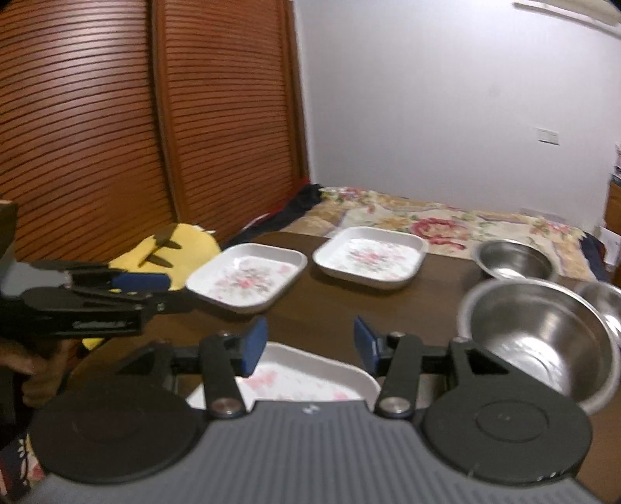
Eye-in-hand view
Q1. What depth would a depth sensor at the camera report for the point at (368, 276), in inches? Tell me briefly.
A1. Approximately 14.6 inches.

Q2. Tell me how far into the scene the point at (103, 90) sits, measured from the camera. In inches, please. Tell me briefly.
A2. Depth: 21.9 inches.

Q3. From the camera, how far is the point at (420, 157), in inches? Tell me briefly.
A3. About 78.2 inches.

Q4. Depth of the point at (287, 33) from the viewer, in inches? Tell me briefly.
A4. About 43.3 inches.

Q5. Let me know the depth of the point at (352, 118). In inches, please. Tell me briefly.
A5. Approximately 83.2 inches.

Q6. Of the point at (411, 58) and the point at (318, 327), which one is farther from the camera? Tell me briefly.
A6. The point at (411, 58), it's more distant.

Q7. What is the Euclidean distance between the point at (103, 90) and the point at (420, 157), in inches? Tell me briefly.
A7. 79.8 inches

